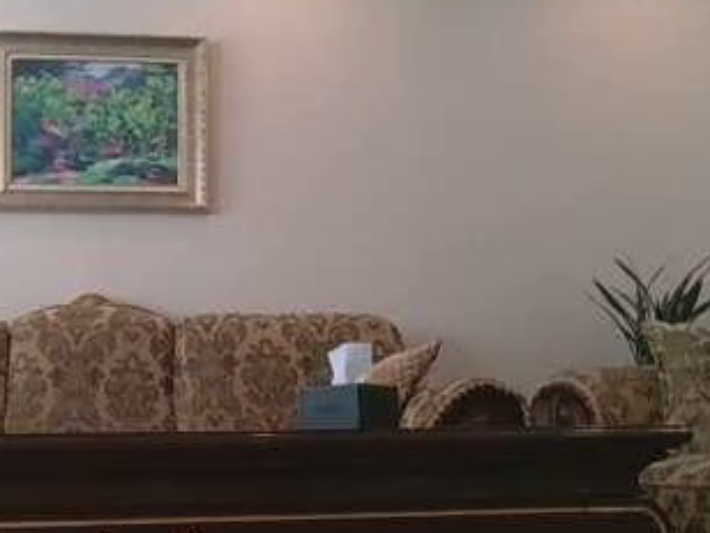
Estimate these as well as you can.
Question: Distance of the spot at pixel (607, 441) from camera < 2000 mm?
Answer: Yep

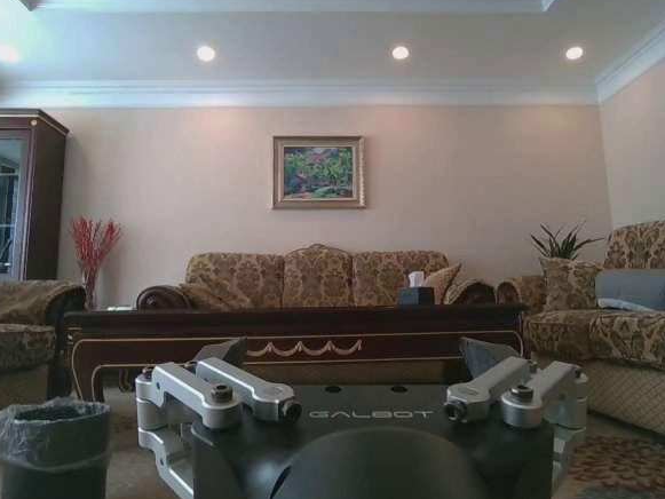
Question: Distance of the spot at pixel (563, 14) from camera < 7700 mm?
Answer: Yep

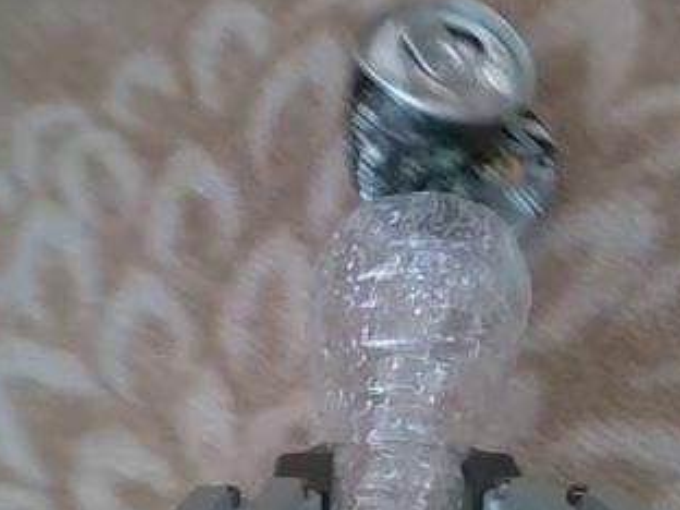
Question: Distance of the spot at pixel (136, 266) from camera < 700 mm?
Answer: Yep

